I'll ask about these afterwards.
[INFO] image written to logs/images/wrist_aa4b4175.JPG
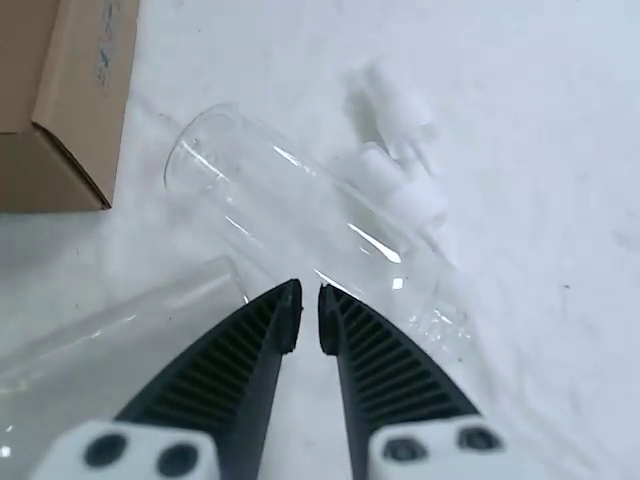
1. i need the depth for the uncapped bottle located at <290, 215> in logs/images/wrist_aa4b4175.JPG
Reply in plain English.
The estimated depth of the uncapped bottle located at <290, 215> in logs/images/wrist_aa4b4175.JPG from the camera is 18.3 cm.
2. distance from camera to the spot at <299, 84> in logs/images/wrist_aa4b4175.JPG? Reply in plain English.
The distance between the lens and the spot at <299, 84> in logs/images/wrist_aa4b4175.JPG is 20.8 cm.
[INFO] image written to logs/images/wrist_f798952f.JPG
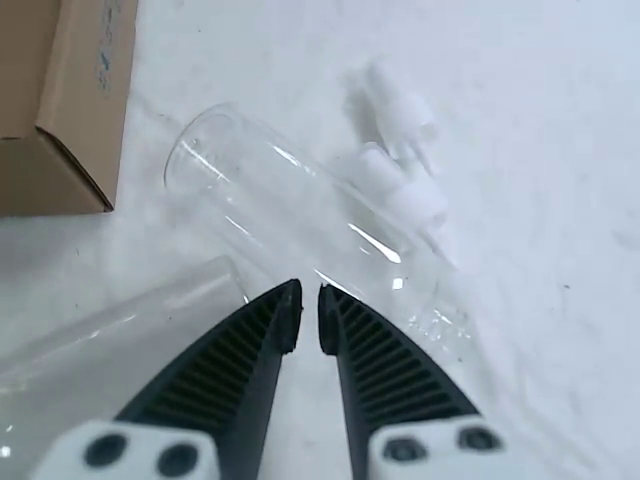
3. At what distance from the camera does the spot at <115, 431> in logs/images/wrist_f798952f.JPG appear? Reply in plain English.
The photo places the spot at <115, 431> in logs/images/wrist_f798952f.JPG at a depth of 7.7 cm.
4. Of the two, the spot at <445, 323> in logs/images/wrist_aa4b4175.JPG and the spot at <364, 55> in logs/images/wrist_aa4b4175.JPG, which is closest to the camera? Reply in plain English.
In the comparison between the spot at <445, 323> in logs/images/wrist_aa4b4175.JPG and the spot at <364, 55> in logs/images/wrist_aa4b4175.JPG, the closer to the camera is the spot at <445, 323> in logs/images/wrist_aa4b4175.JPG.
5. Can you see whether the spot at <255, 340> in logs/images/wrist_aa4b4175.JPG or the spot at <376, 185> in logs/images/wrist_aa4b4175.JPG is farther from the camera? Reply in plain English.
Of the spot at <255, 340> in logs/images/wrist_aa4b4175.JPG and the spot at <376, 185> in logs/images/wrist_aa4b4175.JPG, the one farther from the camera is the spot at <376, 185> in logs/images/wrist_aa4b4175.JPG.
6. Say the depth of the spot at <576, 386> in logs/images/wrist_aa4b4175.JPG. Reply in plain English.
Measured from the camera, the spot at <576, 386> in logs/images/wrist_aa4b4175.JPG is 16.8 cm away.
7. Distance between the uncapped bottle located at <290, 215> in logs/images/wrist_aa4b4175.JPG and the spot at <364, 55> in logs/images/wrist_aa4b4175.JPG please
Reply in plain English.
The direct distance between the uncapped bottle located at <290, 215> in logs/images/wrist_aa4b4175.JPG and the spot at <364, 55> in logs/images/wrist_aa4b4175.JPG works out to 9.3 cm.
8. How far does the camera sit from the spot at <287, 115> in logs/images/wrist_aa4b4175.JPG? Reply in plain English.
The z-distance from the camera to the spot at <287, 115> in logs/images/wrist_aa4b4175.JPG is 20.1 cm.
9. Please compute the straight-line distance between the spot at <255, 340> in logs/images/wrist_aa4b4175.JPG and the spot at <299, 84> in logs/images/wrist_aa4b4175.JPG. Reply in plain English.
The estimated distance from the spot at <299, 84> in logs/images/wrist_aa4b4175.JPG to the spot at <255, 340> in logs/images/wrist_aa4b4175.JPG is 13.8 cm.
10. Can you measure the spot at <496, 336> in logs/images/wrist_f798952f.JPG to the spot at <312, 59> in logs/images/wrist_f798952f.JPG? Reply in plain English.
The real-world distance between the spot at <496, 336> in logs/images/wrist_f798952f.JPG and the spot at <312, 59> in logs/images/wrist_f798952f.JPG is approximately 14.8 cm.
